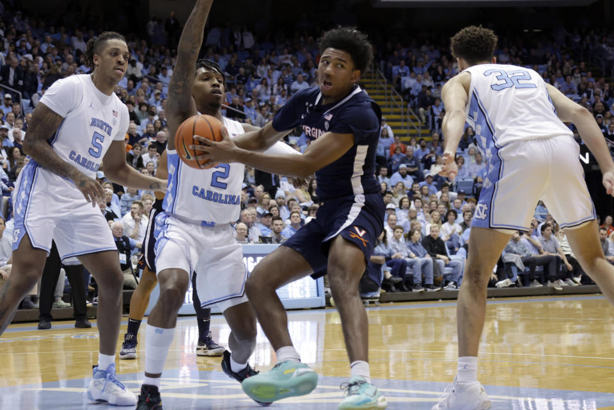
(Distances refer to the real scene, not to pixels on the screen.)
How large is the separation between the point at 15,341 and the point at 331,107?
18.0 feet

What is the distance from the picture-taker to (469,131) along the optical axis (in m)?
20.8

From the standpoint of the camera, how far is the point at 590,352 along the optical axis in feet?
20.5

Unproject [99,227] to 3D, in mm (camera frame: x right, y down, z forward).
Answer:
(-1306, 139, 4688)

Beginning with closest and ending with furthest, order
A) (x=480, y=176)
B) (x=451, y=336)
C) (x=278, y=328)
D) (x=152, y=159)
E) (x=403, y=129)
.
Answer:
1. (x=278, y=328)
2. (x=451, y=336)
3. (x=152, y=159)
4. (x=480, y=176)
5. (x=403, y=129)

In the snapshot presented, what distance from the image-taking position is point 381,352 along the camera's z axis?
6.64 meters

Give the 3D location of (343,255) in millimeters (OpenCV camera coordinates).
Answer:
(186, 259, 3838)

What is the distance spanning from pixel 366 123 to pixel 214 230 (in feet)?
3.71

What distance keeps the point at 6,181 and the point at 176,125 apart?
8.44 metres

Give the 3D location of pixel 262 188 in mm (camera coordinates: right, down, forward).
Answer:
(-842, -321, 14109)

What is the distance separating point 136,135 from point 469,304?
11710 millimetres

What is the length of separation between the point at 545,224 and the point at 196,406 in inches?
503

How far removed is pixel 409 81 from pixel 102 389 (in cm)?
2062

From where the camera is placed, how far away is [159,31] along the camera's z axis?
22516mm

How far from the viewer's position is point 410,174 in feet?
60.3

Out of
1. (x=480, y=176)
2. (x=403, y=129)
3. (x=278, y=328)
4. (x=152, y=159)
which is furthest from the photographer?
(x=403, y=129)

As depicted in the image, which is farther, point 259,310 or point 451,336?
point 451,336

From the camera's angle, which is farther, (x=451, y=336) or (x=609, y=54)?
(x=609, y=54)

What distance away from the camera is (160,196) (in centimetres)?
615

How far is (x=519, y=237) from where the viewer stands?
15070 mm

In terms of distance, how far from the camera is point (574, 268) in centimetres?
1616

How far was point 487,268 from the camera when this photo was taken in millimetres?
4059

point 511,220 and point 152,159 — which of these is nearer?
point 511,220
